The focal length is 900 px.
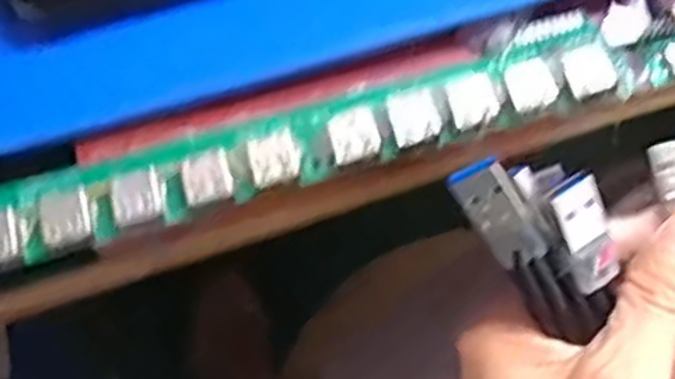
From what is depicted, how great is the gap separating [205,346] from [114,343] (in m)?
0.151

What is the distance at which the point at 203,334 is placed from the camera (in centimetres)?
94.0

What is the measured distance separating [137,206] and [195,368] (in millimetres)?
695

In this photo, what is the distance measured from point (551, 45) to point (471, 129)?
0.127ft

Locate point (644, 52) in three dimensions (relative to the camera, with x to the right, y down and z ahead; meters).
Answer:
(0.094, -0.042, 0.270)

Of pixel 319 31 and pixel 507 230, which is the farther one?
pixel 319 31

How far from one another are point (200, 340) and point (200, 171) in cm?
70.4

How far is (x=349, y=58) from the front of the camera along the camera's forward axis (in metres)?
0.279

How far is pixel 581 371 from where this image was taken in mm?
206

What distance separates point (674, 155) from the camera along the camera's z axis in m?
0.233

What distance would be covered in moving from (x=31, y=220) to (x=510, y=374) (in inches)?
5.47

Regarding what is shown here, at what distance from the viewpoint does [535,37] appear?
277mm

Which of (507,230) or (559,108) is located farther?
(559,108)

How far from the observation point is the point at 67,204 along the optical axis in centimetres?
26.2

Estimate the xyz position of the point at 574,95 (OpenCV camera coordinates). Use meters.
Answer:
(0.070, -0.028, 0.261)

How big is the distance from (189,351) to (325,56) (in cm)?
69.1

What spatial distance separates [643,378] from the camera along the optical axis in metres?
0.203

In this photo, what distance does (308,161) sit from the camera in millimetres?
265

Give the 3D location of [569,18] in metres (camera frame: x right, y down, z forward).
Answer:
(0.072, -0.053, 0.277)

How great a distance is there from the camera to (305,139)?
10.50 inches
